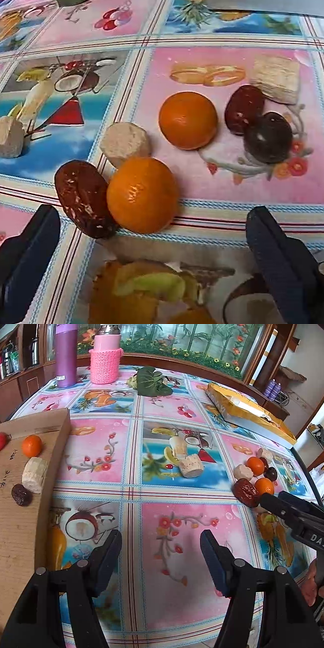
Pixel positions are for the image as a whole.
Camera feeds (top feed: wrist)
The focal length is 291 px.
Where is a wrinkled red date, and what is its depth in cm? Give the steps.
Location: (83, 199)
Edges: (73, 160), (99, 239)
Size in the image = √((99 - 73)² + (239 - 160)²) = 83 px
True size ≈ 4.2 cm
Depth = focal length × true size / size in the image = 291 × 4.2 / 83 = 14.7 cm
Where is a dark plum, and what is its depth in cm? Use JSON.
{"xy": [269, 137], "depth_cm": 14.0}
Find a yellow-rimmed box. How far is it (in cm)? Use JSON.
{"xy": [322, 3], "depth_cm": 20.9}
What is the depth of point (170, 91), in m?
0.200
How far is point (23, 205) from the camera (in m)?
0.165
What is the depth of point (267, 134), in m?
0.140
